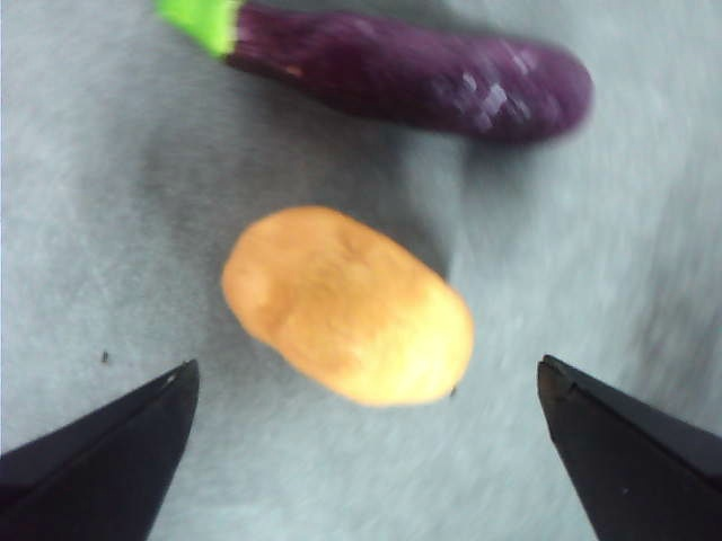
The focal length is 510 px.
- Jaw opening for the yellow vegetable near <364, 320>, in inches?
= 2.1
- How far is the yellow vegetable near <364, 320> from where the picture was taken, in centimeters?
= 16.7
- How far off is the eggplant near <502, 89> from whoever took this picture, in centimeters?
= 19.7
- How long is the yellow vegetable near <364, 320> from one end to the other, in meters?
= 0.092
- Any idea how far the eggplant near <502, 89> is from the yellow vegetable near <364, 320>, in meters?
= 0.105
